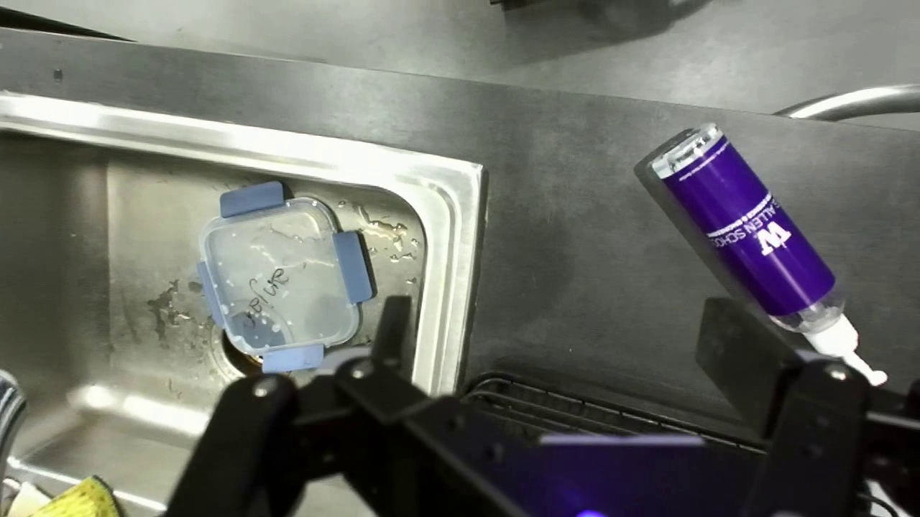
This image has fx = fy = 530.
Of the lidded container at x=280, y=273 and the purple bottle at x=751, y=226, nearest the camera position is the purple bottle.
The camera sees the black dishrack at x=575, y=401 at a depth of 38.8 cm.
Side to side, the width of the lidded container at x=280, y=273 is about 20.4 cm.
